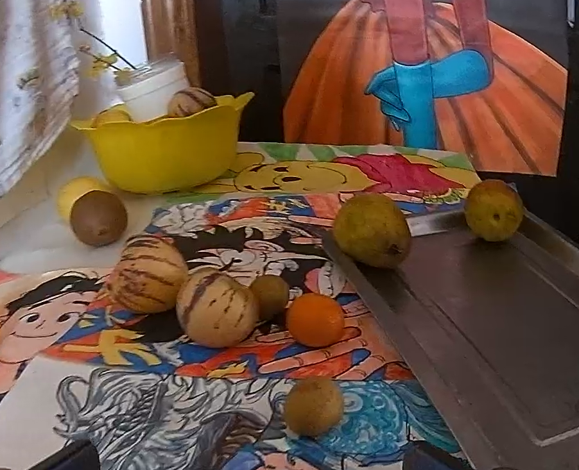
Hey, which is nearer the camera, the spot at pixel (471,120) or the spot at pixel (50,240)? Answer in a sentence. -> In the depth comparison of the spot at pixel (471,120) and the spot at pixel (50,240), the closer one is the spot at pixel (50,240).
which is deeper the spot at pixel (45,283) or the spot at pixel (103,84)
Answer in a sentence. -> Comparing the spot at pixel (103,84) and the spot at pixel (45,283), the more distant object is the spot at pixel (103,84).
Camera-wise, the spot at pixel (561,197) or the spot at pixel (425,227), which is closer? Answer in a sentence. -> Of the two, the spot at pixel (561,197) and the spot at pixel (425,227), the one nearest the camera is the spot at pixel (425,227).
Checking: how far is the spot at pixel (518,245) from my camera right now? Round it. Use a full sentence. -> The distance from the camera to the spot at pixel (518,245) comes out to 38cm.
